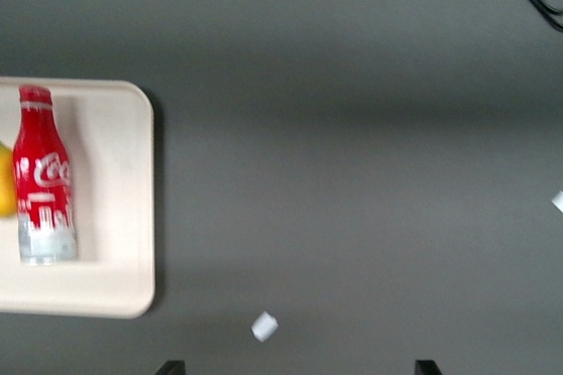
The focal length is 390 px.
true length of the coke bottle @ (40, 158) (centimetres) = 19
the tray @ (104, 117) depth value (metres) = 0.45
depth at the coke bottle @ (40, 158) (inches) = 16
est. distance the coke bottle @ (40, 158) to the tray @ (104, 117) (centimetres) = 8
